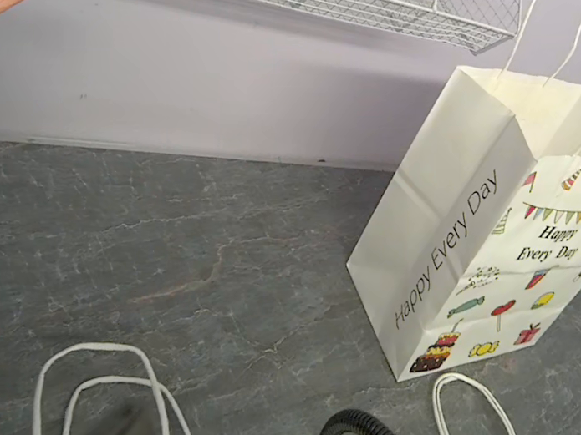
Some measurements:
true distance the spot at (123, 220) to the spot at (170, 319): 11.8 centimetres
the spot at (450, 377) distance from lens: 60.5 centimetres
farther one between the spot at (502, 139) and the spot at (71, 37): the spot at (71, 37)
